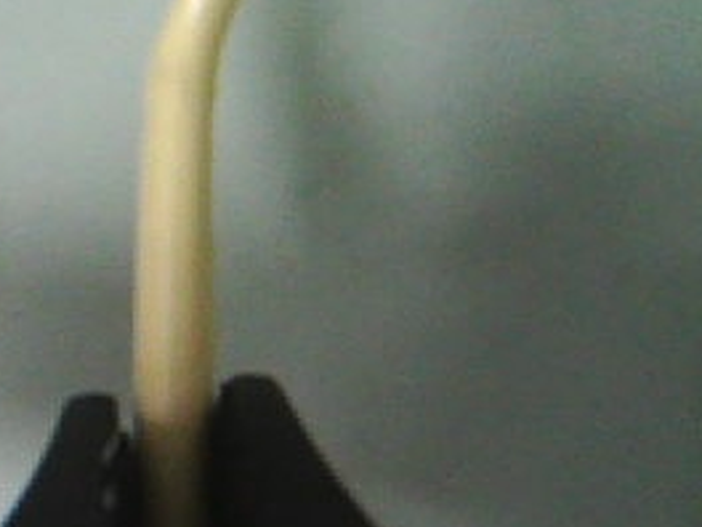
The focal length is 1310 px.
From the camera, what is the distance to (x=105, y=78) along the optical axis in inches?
5.48

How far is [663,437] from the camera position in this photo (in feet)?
0.47

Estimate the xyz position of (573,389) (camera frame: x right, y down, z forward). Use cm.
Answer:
(2.3, 1.3, 14.3)

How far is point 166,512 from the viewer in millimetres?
103

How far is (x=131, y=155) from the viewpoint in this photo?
14.0 centimetres

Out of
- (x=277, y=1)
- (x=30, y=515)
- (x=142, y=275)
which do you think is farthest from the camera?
(x=277, y=1)

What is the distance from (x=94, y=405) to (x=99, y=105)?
0.04 meters

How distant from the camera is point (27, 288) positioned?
0.14 metres

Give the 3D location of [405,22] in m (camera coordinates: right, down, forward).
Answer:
(0.006, -0.025, 0.137)

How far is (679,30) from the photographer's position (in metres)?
0.14

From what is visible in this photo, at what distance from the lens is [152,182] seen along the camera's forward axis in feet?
0.39

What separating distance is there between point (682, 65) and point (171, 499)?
70 millimetres

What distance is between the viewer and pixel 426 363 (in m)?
0.14

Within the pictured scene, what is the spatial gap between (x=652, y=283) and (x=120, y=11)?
62mm

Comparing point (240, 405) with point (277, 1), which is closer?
point (240, 405)

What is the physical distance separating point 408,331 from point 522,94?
2.8 centimetres

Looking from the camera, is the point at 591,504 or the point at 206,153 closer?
the point at 206,153

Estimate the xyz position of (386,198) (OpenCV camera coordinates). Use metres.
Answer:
(0.004, -0.007, 0.140)

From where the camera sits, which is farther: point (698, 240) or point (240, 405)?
point (698, 240)

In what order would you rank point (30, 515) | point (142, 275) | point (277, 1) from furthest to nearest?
point (277, 1)
point (142, 275)
point (30, 515)

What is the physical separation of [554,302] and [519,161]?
1.5 cm

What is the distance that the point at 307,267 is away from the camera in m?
0.14
